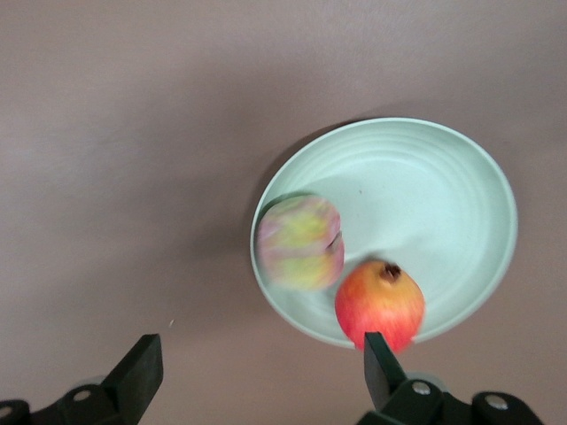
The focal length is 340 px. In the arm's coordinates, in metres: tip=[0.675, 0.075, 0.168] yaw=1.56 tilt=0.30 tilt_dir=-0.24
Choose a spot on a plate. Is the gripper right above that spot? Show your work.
Plate: pixel (423, 201)
Going straight down, the gripper lands at: (279, 235)
Error right in the picture ~ 0.124 m
Error up in the picture ~ 0.008 m
Picture right, in the arm's axes = (cos(yaw), sin(yaw)) = (cos(1.56), sin(1.56)) = (0.011, 1.000)
Picture up, in the arm's axes = (-sin(yaw), cos(yaw)) = (-1.000, 0.011)
Move = error right * picture right + error up * picture up = 0.124 * (0.011, 1.000) + 0.008 * (-1.000, 0.011) = (-0.007, 0.124) m
New position = tip + move = (0.675, 0.075) + (-0.007, 0.124) = (0.668, 0.199) m
Distance to move = sqrt((-0.007)**2 + 0.124**2) = 0.124 m
Lined up (within 0.02 m)? 0.124 >= 0.02, so no
